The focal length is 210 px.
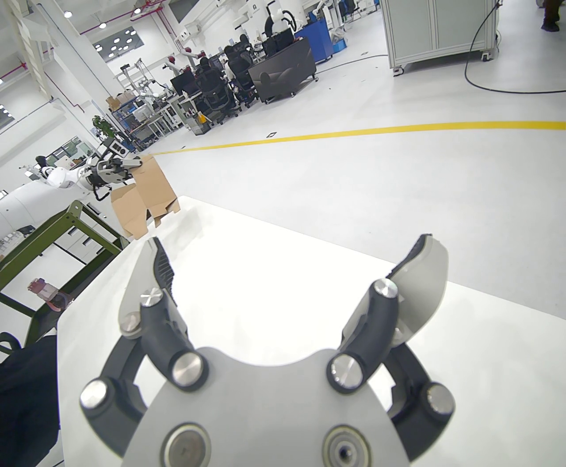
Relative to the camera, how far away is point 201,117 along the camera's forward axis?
12.783 ft

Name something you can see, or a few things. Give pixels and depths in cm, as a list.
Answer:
- carton (148,193): 57.3 cm

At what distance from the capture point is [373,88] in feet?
8.035

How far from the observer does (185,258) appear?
545 millimetres

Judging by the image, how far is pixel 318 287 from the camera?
1.093 feet

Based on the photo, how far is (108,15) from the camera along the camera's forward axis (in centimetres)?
555.6

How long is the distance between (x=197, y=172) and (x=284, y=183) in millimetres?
1618

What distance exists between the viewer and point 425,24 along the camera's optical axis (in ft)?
6.337

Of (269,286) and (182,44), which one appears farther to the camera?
(182,44)

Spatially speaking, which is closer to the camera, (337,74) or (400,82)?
(400,82)

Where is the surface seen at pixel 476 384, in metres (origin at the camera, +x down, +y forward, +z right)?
(0.161, 0.182, 0.198)

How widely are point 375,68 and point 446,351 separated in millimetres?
3870

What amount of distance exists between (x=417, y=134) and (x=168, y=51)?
27.819ft

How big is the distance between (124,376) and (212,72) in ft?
14.356

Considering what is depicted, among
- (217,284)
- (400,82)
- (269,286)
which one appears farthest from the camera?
(400,82)

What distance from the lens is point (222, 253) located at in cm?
49.8

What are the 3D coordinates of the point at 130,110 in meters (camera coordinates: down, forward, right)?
(-2.803, 5.090, -3.692)

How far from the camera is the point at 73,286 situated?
3.336ft
